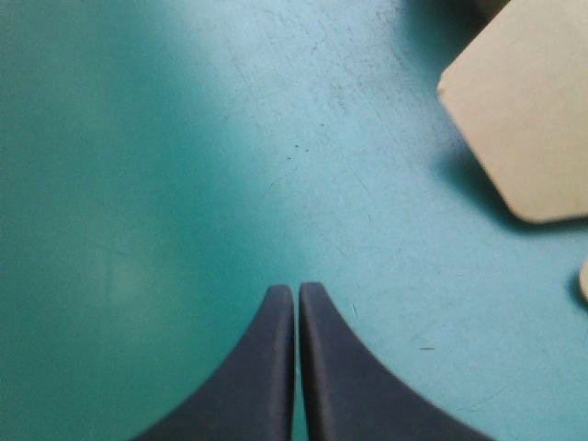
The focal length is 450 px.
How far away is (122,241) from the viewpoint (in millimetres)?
381

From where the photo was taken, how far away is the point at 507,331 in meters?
0.289

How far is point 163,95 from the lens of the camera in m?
0.457

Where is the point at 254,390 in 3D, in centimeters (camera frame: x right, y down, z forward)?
(-0.6, 3.0, 7.1)

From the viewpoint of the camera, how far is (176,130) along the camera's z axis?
0.430 meters

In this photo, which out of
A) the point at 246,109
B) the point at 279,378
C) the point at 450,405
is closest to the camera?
the point at 279,378

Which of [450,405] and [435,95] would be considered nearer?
[450,405]

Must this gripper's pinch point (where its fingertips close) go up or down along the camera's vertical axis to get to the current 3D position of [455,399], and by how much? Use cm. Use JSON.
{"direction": "down", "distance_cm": 9.0}

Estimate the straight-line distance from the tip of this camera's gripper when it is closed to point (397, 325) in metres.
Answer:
0.204

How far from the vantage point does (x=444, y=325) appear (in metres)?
0.298

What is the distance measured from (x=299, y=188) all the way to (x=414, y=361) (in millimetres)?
155

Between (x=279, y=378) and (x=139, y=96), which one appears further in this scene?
(x=139, y=96)

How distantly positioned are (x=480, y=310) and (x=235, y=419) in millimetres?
273

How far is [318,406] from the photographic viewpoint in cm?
7.0

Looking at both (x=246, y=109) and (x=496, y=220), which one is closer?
(x=496, y=220)

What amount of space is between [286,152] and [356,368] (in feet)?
1.058

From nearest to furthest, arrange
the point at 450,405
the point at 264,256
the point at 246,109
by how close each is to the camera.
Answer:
the point at 450,405 → the point at 264,256 → the point at 246,109

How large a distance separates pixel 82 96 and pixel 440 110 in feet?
1.181

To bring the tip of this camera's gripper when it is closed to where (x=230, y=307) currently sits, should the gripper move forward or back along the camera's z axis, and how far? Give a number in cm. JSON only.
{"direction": "forward", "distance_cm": 21.3}

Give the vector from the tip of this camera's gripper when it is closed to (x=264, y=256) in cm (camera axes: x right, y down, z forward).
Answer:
(-2.1, 1.4, 22.7)

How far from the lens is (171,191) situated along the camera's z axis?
1.298ft

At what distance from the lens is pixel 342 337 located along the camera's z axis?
88 millimetres

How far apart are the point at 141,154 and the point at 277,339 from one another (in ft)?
1.208

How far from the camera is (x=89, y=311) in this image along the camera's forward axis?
355 millimetres

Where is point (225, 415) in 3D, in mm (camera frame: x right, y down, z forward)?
(-9, 31, 64)

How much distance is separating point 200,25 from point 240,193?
22.7cm

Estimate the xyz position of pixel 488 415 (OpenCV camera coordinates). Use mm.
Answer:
(116, 128, 269)
